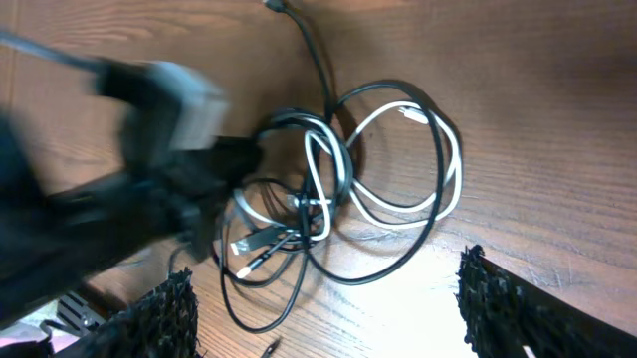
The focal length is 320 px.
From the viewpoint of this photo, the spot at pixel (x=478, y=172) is 0.223 m away.
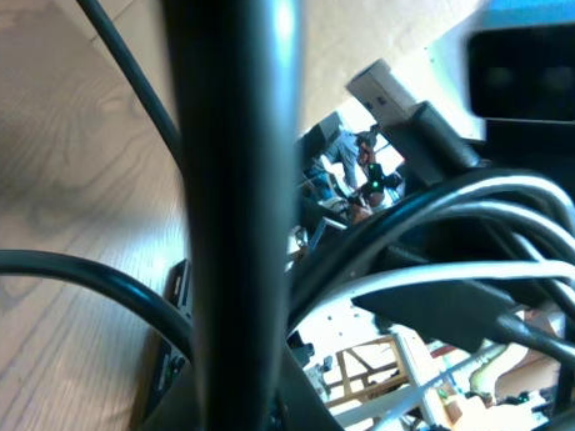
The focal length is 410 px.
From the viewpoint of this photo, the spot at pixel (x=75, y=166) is 0.506 m away.
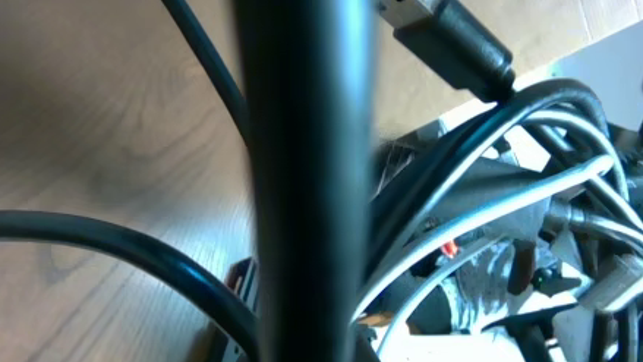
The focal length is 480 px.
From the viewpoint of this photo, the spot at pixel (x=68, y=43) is 0.480 m away.
